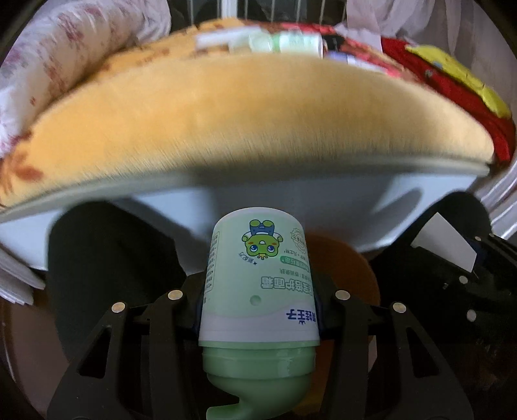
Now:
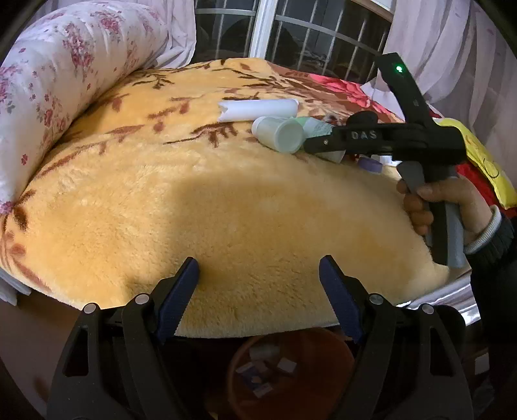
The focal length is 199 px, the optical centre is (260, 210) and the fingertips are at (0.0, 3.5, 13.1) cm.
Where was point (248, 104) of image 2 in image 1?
[217, 35]
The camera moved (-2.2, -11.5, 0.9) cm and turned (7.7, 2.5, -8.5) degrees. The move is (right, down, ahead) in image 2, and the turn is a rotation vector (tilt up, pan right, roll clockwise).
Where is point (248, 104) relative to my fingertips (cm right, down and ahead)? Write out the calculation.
Match in image 1: (217, 35)
Lens distortion: too large to triangulate
Estimated depth ~ 24.7 cm
Right of the camera ~ -1.6 cm
Down from the camera ~ -14.6 cm
From the fingertips = (right, down, depth) - fingertips = (-1.6, -14.6, 24.7) - (0.0, 3.5, 13.1) = (-1.6, -18.1, 11.6) cm
If I closed now, would that point be between the fingertips? no
